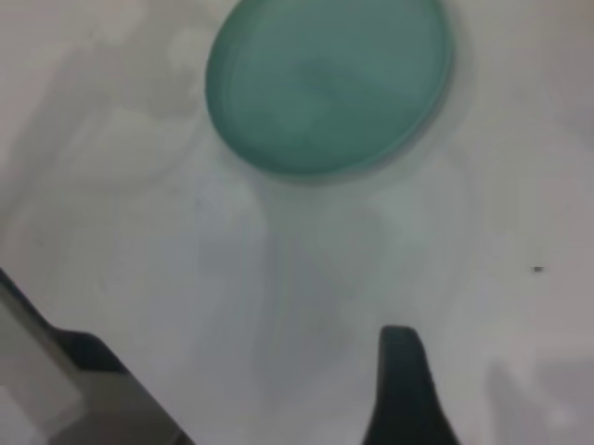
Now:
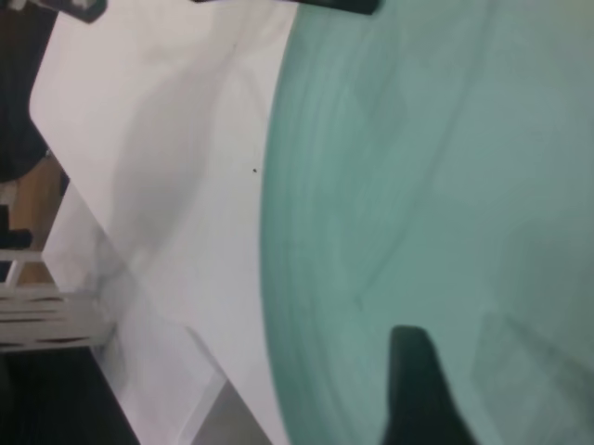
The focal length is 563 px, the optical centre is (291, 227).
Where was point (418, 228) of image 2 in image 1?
[321, 241]
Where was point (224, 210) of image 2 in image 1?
[140, 227]
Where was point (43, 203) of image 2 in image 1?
out of view
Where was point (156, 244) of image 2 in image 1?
[54, 258]
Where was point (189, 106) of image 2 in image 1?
[108, 138]
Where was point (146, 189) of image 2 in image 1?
[46, 208]
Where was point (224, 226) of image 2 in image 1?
[139, 241]
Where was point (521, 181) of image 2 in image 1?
[397, 209]
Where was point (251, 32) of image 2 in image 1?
[180, 87]
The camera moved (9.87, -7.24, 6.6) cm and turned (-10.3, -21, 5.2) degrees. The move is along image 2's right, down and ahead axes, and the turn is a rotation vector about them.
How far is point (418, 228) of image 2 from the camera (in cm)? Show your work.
Same point in image 1: (321, 241)
Lens distortion: small
Corrected for the turn = (321, 241) rotated by (10.3, 21, -5.2) degrees = (541, 121)
Parallax in x = 541 - 418 = 123 px
Pixels from centre = 541 - 291 = 250 px
Depth = (focal length * move right - pixels from centre * move ahead) / parallax = (563 * 9.87 - 250 * 6.6) / 123 = (5556.81 - 1650) / 123 = 3906.81 / 123 = 31.8 cm
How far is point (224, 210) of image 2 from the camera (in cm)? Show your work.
Same point in image 1: (140, 227)
Lens distortion: small
Corrected for the turn = (140, 227) rotated by (10.3, 21, -5.2) degrees = (346, 129)
Parallax in x = 346 - 224 = 122 px
Pixels from centre = 346 - 291 = 55 px
Depth = (focal length * move right - pixels from centre * move ahead) / parallax = (563 * 9.87 - 55 * 6.6) / 122 = (5556.81 - 363) / 122 = 5193.81 / 122 = 42.6 cm
